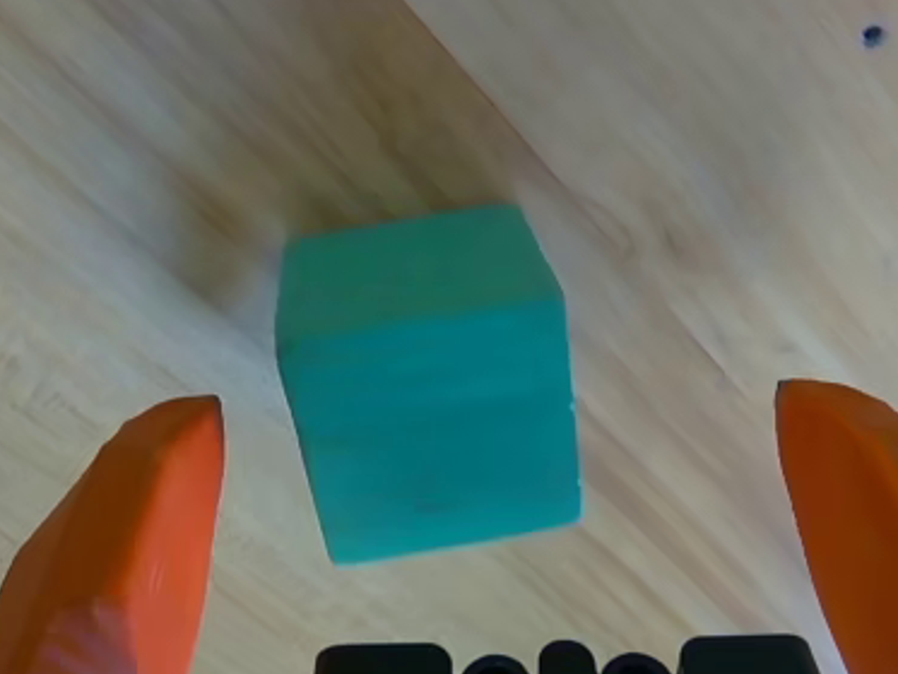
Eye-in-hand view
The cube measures 1.6 inches across.
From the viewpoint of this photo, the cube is 5.2 inches away.
